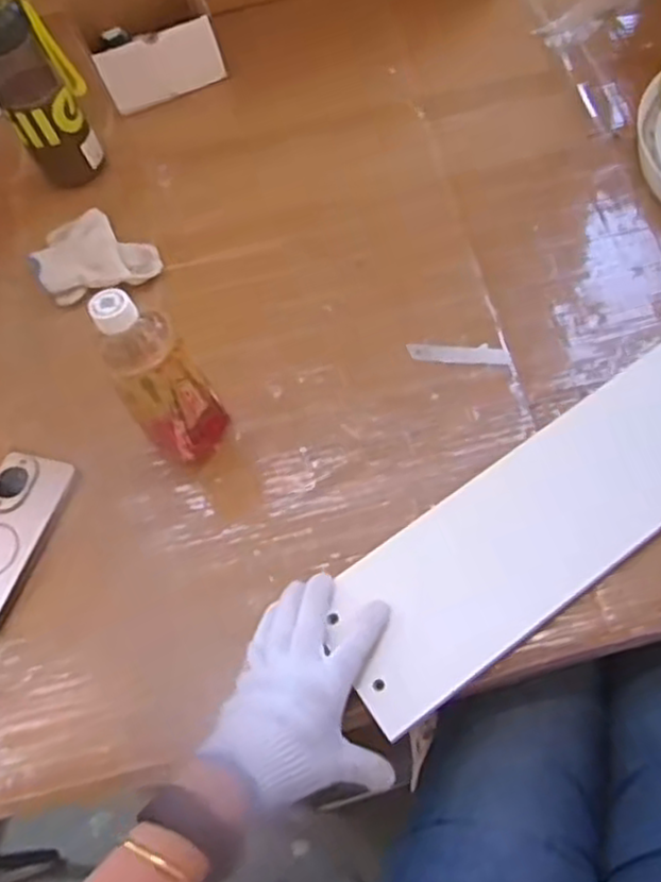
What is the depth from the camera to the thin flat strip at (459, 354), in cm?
72.5
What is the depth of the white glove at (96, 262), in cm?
81.0
